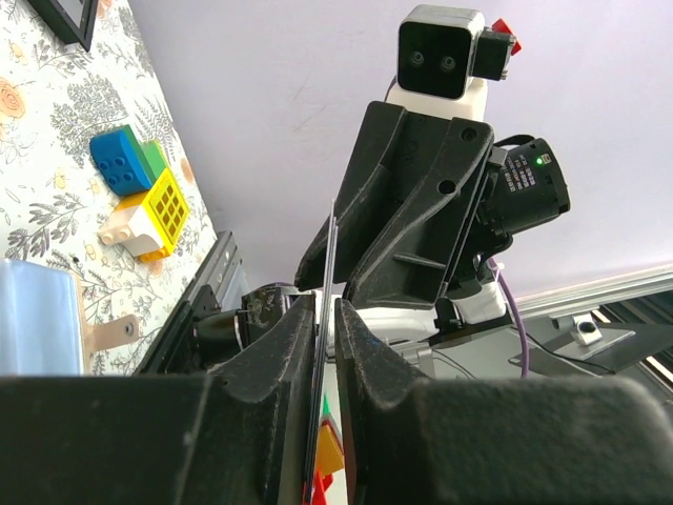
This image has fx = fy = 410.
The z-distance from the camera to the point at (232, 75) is 64 cm.
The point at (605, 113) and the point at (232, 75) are 60 cm apart.
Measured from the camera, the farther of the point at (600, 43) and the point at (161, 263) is the point at (600, 43).
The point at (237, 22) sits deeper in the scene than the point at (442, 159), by 40 cm.
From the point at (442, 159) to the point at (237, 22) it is 54 cm.
